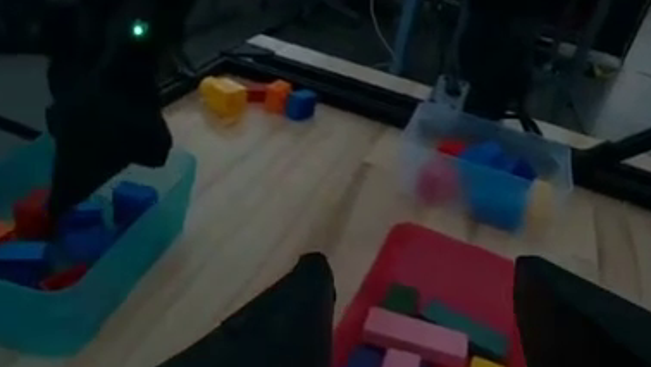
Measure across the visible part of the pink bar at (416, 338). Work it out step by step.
Physical span ≈ 7.4 cm
Endpoints: (365, 322), (465, 353)
Apparent span = √((465 − 365)² + (353 − 322)²) = 105 px
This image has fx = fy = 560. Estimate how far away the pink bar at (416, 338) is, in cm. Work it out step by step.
Distance from the camera = focal length × physical span / apparent span = 560 × 7.4 / 105 = 39.5 cm
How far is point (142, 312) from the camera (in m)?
0.40
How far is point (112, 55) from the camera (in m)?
0.33
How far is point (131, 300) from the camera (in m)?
0.41
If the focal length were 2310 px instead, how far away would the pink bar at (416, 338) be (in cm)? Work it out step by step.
Distance from the camera = focal length × physical span / apparent span = 2310 × 7.4 / 105 = 162.8 cm
